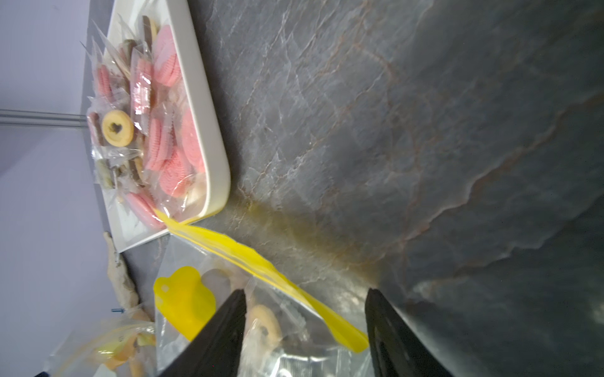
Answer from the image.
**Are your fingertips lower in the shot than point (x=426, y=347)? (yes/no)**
no

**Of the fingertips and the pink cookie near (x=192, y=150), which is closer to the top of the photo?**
the pink cookie near (x=192, y=150)

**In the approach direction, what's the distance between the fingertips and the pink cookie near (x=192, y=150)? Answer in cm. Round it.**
approximately 10cm

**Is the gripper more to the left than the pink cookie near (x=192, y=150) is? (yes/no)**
no

